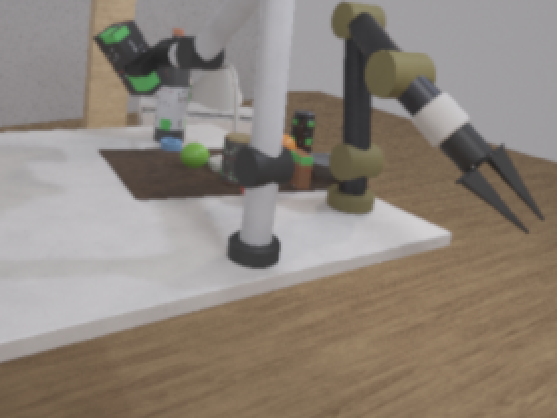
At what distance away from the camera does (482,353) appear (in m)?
2.31

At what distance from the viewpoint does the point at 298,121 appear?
5.408 feet

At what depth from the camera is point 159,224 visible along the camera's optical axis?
1.13 m

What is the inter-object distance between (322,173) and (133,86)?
0.49 meters

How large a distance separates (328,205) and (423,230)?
0.679 ft

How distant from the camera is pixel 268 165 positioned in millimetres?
957

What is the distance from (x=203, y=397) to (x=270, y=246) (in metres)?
1.02

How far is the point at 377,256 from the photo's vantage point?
1.15m

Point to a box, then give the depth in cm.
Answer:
[127,50], 130.5 cm

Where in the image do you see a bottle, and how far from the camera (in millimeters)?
(173,102), 1614 millimeters

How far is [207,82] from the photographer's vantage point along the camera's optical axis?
159.8 cm

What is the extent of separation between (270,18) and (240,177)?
25.6 cm

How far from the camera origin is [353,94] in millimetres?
1271

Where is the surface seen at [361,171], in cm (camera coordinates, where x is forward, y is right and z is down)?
(129.1, 17.4, -8.2)

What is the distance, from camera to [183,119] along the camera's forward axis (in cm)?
165.2

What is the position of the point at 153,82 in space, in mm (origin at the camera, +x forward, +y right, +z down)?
(1363, -286, -289)
